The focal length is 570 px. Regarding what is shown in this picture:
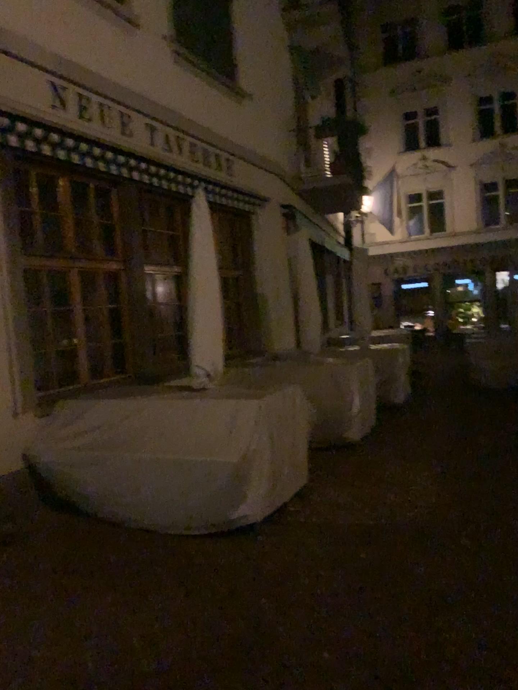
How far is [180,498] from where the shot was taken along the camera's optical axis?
12.2ft

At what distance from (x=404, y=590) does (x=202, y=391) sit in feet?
6.29

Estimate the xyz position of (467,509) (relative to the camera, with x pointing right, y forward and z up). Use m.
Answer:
(1.54, 4.23, -1.27)

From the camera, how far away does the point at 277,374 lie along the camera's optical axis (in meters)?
4.85

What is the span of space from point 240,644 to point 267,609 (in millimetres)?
322

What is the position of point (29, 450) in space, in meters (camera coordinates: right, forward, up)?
(-1.71, 4.29, -0.84)

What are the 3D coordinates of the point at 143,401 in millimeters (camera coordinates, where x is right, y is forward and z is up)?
(-856, 4277, -479)

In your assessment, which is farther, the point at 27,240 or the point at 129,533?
the point at 27,240

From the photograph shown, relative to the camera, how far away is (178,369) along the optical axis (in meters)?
4.85

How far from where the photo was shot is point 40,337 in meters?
4.55

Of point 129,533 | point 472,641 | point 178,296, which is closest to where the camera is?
point 472,641

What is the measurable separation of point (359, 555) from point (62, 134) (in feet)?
12.6

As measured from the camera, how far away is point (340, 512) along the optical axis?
13.8ft

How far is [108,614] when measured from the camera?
2869mm

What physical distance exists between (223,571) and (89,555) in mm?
887

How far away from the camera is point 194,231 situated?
13.9 ft

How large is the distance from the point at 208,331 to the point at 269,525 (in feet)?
4.88

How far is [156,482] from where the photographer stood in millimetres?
3754

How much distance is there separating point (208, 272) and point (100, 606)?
2.35 metres

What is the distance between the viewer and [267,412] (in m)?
4.01

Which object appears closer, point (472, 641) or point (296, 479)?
point (472, 641)

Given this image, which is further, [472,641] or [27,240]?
[27,240]

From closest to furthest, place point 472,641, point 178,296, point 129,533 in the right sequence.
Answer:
point 472,641 < point 129,533 < point 178,296
